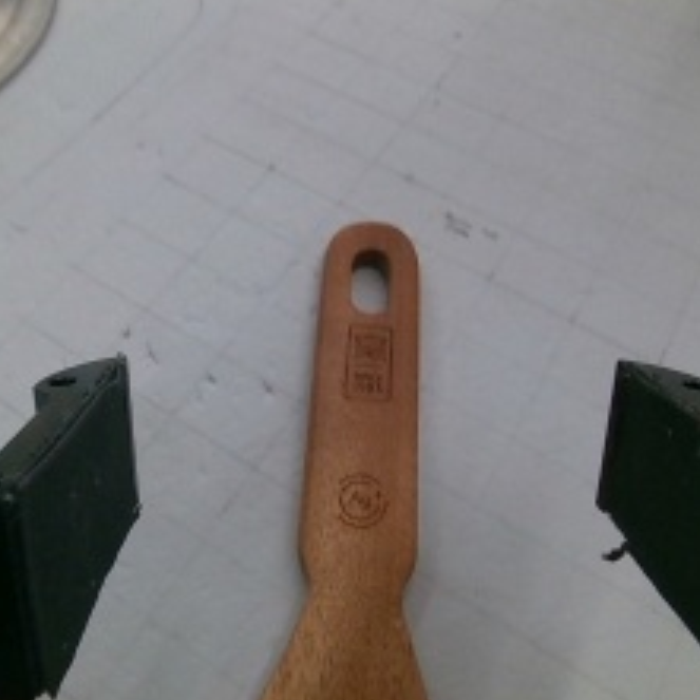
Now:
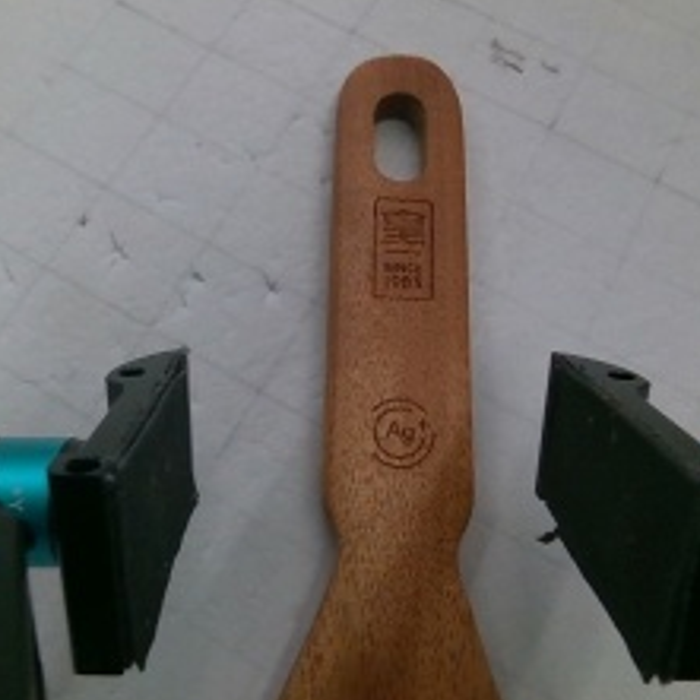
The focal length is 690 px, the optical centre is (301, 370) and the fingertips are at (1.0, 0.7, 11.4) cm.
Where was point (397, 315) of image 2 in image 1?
[362, 411]
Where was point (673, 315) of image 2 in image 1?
[583, 422]
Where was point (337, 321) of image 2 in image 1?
[316, 415]
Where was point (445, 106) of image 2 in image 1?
[406, 259]
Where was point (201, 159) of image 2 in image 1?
[220, 292]
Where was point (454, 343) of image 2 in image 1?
[405, 435]
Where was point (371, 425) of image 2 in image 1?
[338, 493]
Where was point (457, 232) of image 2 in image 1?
[411, 352]
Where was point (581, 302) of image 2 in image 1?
[510, 410]
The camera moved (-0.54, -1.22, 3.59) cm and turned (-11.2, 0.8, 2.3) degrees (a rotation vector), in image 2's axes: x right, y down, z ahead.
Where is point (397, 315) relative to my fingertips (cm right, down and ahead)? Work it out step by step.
Match in image 1: (362, 411)
Lens distortion: small
With the camera's turn undone = (362, 411) rotated by (11.2, -0.8, -2.3) degrees = (352, 273)
Disparity in x = 352 - 397 = -45 px
Pixels from centre = 352 - 301 = 51 px
Depth = (focal length · move right - pixels from centre · move ahead) / disparity = (690 · (-0.54) - 51 · 3.59) / (-45) = (-372.6 - 183.09) / (-45) = -555.69 / (-45) = 12.3 cm
Right of the camera = (x - centre x) · depth / focal length = (397 - 301) · 12.3 / 690 = 1.7 cm
Down from the camera = (y - centre y) · depth / focal length = (315 - 370) · 12.3 / 690 = -1.0 cm
Offset = (right, down, depth) - fingertips = (1.7, -1.0, 12.3) - (1.0, 0.7, 11.4) = (0.7, -1.7, 0.9) cm
Between the fingers? no
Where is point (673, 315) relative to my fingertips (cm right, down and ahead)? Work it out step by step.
Match in image 1: (583, 422)
Lens distortion: small
With the camera's turn undone = (583, 422) rotated by (11.2, -0.8, -2.3) degrees = (573, 276)
Disparity in x = 573 - 673 = -100 px
Pixels from centre = 573 - 301 = 272 px
Depth = (focal length · move right - pixels from centre · move ahead) / disparity = (690 · (-0.54) - 272 · 3.59) / (-100) = (-372.6 - 976.48) / (-100) = -1349.08 / (-100) = 13.5 cm
Right of the camera = (x - centre x) · depth / focal length = (673 - 301) · 13.5 / 690 = 7.3 cm
Down from the camera = (y - centre y) · depth / focal length = (315 - 370) · 13.5 / 690 = -1.1 cm
Offset = (right, down, depth) - fingertips = (7.3, -1.1, 13.5) - (1.0, 0.7, 11.4) = (6.3, -1.8, 2.1) cm
Between the fingers? no
